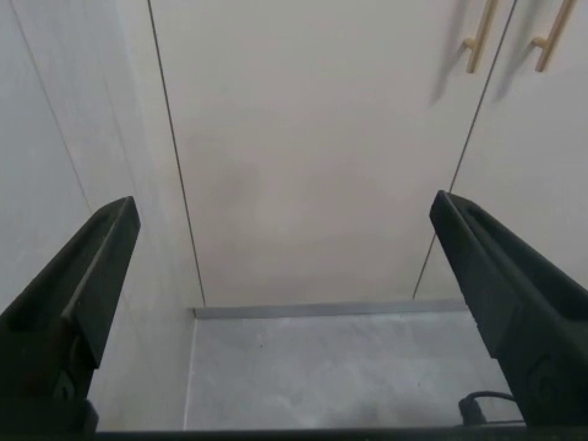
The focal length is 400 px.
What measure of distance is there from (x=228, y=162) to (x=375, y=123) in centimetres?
20.3

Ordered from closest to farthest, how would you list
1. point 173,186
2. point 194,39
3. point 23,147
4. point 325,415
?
point 23,147 < point 194,39 < point 173,186 < point 325,415

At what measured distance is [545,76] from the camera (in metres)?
0.518

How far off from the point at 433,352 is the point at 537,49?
568 mm

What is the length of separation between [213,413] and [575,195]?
0.699m

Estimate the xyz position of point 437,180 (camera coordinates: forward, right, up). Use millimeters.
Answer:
(611, 211, 59)

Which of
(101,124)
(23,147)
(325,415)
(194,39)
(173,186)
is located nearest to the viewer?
(23,147)

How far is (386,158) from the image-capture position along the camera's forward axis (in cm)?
57.4

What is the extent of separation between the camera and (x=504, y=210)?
2.173 ft

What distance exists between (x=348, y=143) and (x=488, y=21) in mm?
204

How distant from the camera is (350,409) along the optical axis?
2.382 ft

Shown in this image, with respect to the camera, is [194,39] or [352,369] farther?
[352,369]

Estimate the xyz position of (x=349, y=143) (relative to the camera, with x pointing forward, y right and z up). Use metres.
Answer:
(0.551, 0.074, 0.104)

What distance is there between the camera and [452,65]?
495 millimetres

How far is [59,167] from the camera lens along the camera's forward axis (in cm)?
27.0

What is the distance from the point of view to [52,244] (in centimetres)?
25.9

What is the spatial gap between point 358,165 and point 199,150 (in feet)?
0.735

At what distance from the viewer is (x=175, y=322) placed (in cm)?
64.2

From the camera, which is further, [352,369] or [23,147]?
[352,369]

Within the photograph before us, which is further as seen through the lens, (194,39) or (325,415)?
(325,415)

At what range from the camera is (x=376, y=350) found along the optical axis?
0.812m

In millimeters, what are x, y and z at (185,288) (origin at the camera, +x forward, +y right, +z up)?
(708, -198, -123)

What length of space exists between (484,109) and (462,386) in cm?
51.8
